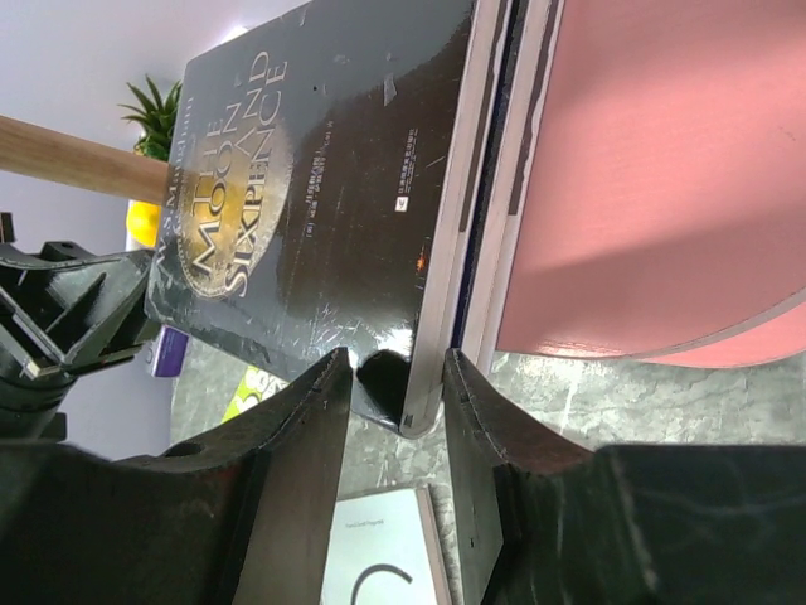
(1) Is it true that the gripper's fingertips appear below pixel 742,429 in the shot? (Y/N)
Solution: N
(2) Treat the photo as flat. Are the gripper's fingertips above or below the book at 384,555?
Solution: above
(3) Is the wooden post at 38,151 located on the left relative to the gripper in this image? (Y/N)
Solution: Y
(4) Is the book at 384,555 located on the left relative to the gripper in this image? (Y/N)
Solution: Y
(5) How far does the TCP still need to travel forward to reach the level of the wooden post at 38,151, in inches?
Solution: 6.3 inches
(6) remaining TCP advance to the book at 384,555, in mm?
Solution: 21 millimeters
